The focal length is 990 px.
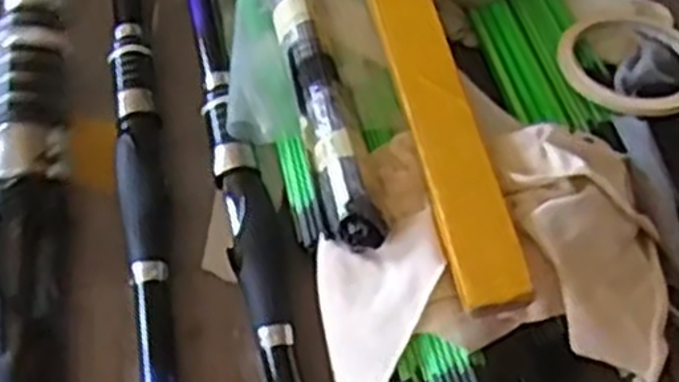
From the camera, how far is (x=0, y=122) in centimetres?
34.4

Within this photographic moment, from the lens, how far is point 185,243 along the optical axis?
59.2 cm

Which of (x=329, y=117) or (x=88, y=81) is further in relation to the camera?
(x=88, y=81)

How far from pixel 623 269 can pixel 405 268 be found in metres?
0.120

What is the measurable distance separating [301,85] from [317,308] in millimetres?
134

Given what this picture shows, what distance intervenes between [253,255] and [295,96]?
10.1cm

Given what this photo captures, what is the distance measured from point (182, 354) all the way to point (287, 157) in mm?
135

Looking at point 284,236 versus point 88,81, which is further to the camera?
point 88,81

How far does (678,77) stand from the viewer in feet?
2.101

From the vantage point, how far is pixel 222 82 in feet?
2.061

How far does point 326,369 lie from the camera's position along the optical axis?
0.548 metres

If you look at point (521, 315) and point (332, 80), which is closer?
point (521, 315)

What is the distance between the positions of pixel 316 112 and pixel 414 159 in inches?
2.50

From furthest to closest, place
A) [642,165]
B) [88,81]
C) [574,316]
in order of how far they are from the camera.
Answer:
[88,81], [642,165], [574,316]

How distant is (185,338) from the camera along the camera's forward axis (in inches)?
22.26

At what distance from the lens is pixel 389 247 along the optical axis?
1.822ft

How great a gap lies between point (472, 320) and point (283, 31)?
224 mm

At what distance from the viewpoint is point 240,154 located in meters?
0.608

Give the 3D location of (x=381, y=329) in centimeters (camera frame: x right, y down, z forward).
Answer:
(2.2, 7.5, 53.5)

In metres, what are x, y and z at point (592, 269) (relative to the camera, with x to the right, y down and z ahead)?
(0.135, 0.042, 0.534)

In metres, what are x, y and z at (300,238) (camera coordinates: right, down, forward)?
(-0.023, 0.028, 0.584)

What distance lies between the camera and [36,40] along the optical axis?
1.154ft

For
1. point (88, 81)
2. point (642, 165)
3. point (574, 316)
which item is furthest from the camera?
point (88, 81)
